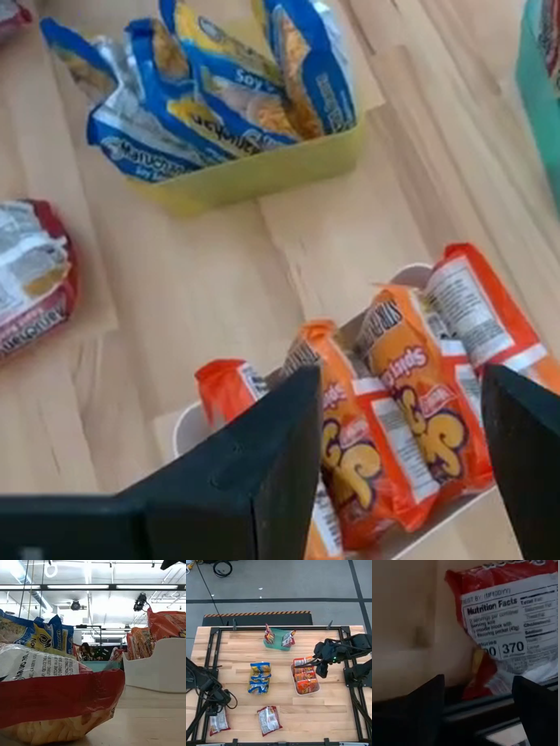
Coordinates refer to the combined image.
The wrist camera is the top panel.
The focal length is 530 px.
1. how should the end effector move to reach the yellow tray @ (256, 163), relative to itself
87 millimeters to the left, then 11 millimeters up, then 299 millimeters forward
